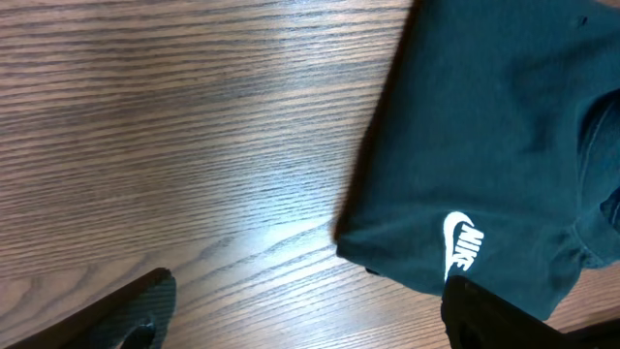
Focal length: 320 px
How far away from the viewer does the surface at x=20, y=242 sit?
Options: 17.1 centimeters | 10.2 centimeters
17.1 centimeters
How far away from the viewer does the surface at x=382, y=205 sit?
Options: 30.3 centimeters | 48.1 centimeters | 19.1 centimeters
19.1 centimeters
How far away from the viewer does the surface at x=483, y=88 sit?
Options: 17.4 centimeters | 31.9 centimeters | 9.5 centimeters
17.4 centimeters
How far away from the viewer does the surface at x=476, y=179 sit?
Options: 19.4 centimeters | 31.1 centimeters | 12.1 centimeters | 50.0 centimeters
19.4 centimeters
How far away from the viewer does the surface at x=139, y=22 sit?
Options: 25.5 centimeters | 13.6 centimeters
13.6 centimeters
